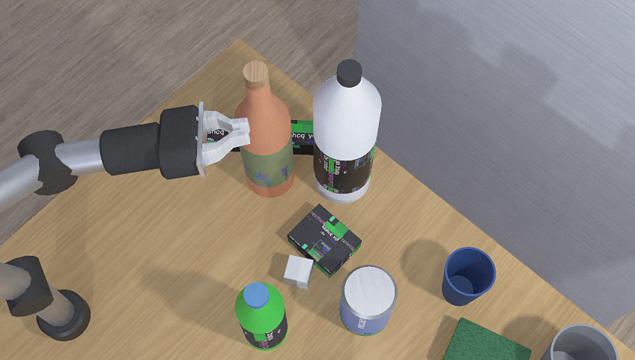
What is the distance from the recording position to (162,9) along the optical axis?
2.29 metres

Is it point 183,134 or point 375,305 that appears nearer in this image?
point 183,134

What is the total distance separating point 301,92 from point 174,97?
0.686ft

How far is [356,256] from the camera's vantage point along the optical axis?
3.592ft

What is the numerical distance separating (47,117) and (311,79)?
0.78 metres

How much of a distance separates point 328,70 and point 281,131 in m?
1.27

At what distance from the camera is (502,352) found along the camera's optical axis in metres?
1.00

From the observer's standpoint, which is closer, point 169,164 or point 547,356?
point 169,164

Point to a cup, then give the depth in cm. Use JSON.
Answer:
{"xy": [467, 275], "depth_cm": 106.9}

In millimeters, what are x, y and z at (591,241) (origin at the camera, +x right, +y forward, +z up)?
(602, 1604, -136)

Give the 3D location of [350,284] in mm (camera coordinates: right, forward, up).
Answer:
(43, 964, -138)

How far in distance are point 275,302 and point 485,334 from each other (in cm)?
30.7

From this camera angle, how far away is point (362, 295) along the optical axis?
95.8 centimetres

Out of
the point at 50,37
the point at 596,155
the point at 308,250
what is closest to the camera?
the point at 308,250

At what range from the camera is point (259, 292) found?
0.88 meters

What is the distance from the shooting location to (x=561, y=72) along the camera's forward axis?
1.28 m

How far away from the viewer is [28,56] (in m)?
2.22

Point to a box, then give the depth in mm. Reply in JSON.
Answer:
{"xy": [324, 240], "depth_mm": 1075}

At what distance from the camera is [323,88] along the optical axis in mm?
916
